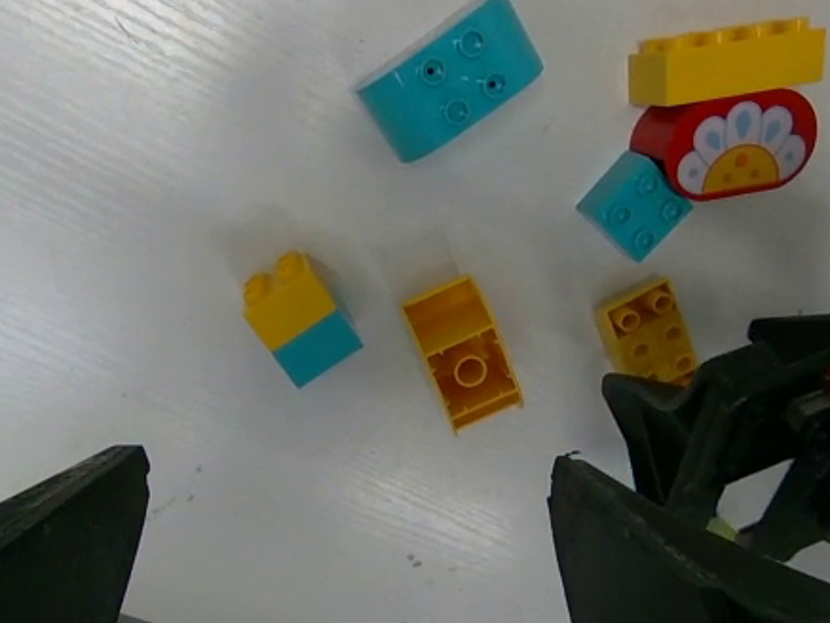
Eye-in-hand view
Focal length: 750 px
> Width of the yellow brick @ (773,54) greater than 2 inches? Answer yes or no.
No
